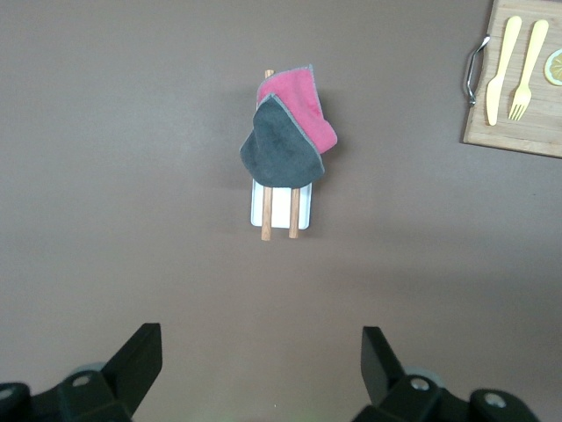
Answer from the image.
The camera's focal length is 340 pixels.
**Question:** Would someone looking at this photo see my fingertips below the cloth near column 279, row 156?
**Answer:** yes

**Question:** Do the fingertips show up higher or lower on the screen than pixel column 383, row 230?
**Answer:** lower

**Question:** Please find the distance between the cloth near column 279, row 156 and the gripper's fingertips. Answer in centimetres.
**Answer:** roughly 34.9 centimetres

